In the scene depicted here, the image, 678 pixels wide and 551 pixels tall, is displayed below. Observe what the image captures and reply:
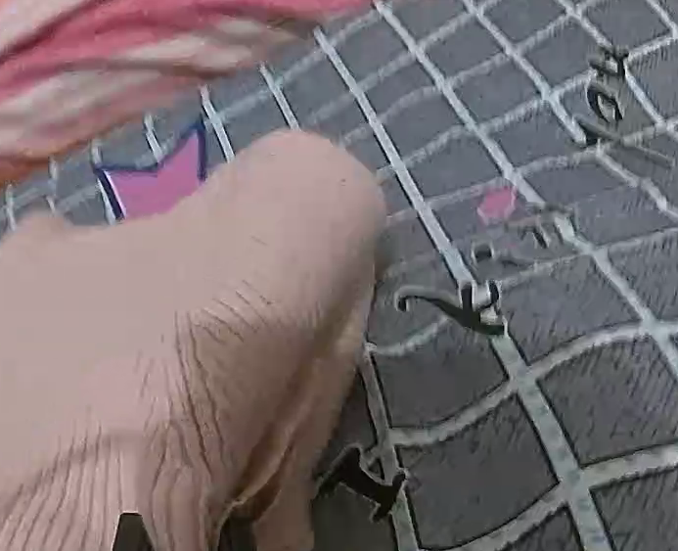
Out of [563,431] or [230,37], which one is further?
[230,37]

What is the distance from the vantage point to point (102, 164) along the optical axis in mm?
382

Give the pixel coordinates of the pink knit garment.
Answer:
[76, 363]

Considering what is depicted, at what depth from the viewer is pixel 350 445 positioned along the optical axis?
0.15 m

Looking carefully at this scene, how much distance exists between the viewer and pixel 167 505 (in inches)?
4.17

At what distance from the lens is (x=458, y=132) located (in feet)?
0.92

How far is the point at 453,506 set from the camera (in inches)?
5.01

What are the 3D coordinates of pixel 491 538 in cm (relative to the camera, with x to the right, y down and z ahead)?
(3.5, 5.3, 11.7)

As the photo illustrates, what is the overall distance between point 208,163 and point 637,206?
246mm

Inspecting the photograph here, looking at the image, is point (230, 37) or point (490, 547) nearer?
point (490, 547)

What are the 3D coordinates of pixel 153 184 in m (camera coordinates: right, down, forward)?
(-0.113, -0.059, 0.363)

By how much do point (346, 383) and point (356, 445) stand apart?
0.060 feet

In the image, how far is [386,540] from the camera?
0.13m

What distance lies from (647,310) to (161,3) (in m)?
0.35

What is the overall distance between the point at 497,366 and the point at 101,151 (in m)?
0.33

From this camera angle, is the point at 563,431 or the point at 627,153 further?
the point at 627,153

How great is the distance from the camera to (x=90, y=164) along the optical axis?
386mm

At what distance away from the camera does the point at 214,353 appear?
0.14 metres
